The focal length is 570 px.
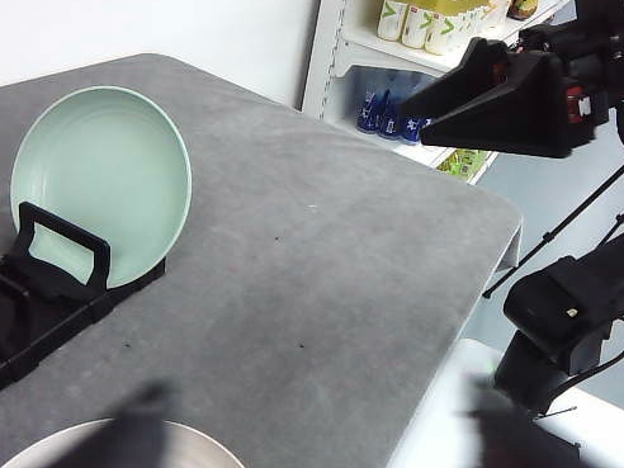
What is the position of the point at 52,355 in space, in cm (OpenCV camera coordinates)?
(-22.8, 10.7, 51.0)

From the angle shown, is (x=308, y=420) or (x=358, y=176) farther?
(x=358, y=176)

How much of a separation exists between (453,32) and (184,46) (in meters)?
0.787

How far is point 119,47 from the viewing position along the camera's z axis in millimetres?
1114

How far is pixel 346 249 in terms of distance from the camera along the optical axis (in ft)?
2.422

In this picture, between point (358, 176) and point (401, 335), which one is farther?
point (358, 176)

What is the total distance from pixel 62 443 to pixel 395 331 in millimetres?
344

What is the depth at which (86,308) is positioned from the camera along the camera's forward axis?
1.761 feet

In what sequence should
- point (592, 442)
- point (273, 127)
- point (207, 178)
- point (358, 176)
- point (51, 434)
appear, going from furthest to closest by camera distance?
point (273, 127) > point (358, 176) > point (207, 178) > point (592, 442) > point (51, 434)

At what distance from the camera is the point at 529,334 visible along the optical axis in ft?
1.646

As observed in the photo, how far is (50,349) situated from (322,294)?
28.3 cm

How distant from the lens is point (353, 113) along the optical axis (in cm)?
199.8

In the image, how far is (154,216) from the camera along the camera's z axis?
1.879 feet

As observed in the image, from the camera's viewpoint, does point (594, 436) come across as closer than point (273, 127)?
Yes

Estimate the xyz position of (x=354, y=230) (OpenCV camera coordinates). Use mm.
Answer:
(58, -5, 777)

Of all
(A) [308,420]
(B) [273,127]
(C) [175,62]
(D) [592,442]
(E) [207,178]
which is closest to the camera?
(A) [308,420]

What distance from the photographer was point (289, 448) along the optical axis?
47.6 centimetres

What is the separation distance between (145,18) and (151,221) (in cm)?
70.9

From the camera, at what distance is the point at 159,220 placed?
56.9cm

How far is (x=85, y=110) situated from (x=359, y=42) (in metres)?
1.228

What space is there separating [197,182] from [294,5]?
936mm

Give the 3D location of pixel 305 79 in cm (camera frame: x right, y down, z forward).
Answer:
(-2.1, -47.6, 179.4)

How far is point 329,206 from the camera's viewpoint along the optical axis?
0.816 metres
